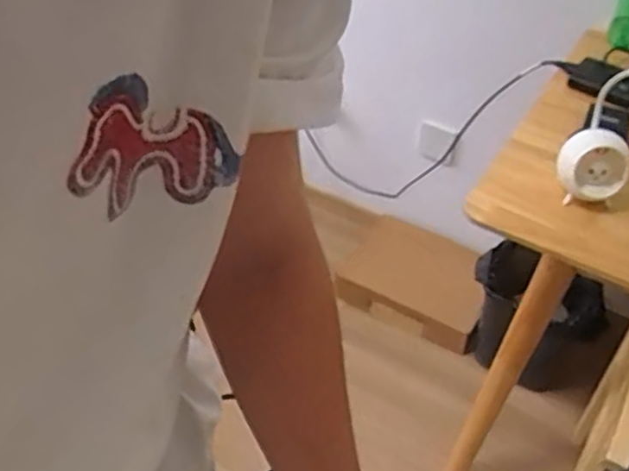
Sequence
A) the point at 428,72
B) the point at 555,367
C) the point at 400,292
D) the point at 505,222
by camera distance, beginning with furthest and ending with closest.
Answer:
the point at 400,292
the point at 428,72
the point at 555,367
the point at 505,222

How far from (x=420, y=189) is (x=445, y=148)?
0.430ft

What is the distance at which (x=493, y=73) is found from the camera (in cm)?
146.0

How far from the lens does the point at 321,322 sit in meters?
0.429

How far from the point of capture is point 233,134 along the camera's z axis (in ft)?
0.868

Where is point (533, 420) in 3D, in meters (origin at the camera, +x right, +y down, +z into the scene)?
(0.505, 0.427, 1.545)

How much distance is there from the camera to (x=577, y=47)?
50.28 inches

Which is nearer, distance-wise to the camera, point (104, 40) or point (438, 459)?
point (104, 40)

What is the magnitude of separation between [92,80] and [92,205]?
0.047 m

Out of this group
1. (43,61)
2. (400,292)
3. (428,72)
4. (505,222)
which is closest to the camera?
(43,61)

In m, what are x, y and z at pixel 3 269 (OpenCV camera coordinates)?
(-0.095, 0.011, 0.223)

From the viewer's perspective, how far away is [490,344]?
156.2 centimetres

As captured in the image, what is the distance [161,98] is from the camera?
24.3 cm

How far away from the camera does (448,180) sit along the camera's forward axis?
1.622 metres

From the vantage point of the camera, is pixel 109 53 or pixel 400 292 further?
pixel 400 292

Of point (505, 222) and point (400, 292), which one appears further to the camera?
point (400, 292)

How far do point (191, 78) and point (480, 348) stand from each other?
1.449 m

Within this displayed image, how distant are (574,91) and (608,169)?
0.275 meters

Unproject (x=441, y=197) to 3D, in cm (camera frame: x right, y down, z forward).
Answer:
(31.2, -9.1, 166.2)

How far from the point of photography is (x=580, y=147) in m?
0.890

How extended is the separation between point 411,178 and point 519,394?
586 millimetres

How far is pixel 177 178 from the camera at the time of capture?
26.6 cm

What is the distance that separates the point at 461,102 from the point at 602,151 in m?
0.694
